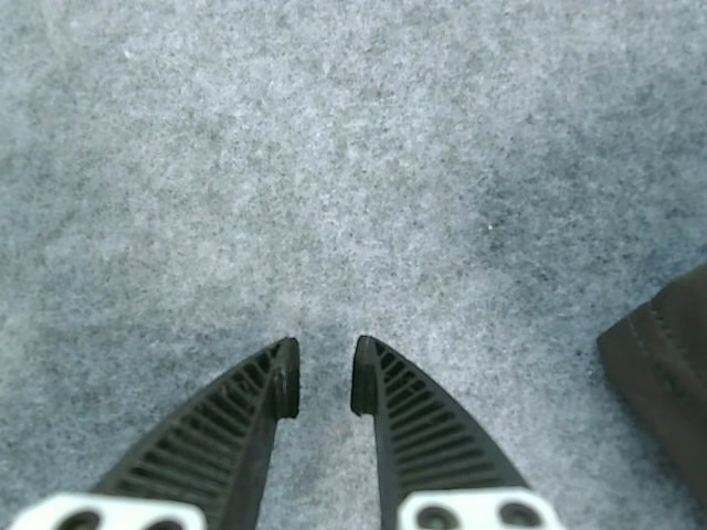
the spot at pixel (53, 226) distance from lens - 14.9 centimeters.
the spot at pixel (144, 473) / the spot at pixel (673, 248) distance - 14.1 centimeters.
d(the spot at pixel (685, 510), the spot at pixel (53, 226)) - 19.3 centimeters.
